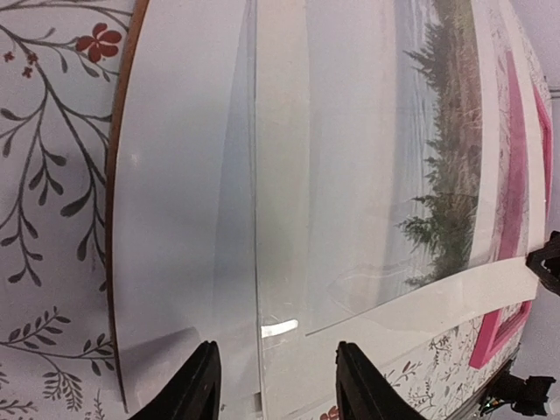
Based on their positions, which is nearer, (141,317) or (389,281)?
(141,317)

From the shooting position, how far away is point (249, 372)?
0.127 meters

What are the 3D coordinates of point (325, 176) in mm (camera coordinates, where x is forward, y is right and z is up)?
(133, 22, 13)

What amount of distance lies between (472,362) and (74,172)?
45.1 cm

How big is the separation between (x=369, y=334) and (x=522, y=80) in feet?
1.497

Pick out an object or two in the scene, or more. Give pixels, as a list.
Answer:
- glossy clear sheet [289,262]

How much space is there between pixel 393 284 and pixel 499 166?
0.221 meters

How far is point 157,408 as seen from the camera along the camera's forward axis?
5.5cm

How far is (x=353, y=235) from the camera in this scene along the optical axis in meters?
0.147

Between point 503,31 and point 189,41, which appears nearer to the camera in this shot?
point 189,41

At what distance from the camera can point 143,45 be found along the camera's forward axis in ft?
0.288

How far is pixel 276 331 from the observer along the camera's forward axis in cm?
13.1

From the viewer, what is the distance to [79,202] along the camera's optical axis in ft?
0.278

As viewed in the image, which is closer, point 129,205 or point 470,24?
point 129,205

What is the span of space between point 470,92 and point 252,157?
21.8 cm

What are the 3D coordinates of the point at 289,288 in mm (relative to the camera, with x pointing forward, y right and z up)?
(130, 5, -37)

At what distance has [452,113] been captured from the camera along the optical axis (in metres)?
0.192

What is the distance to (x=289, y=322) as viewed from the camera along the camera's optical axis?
134 mm
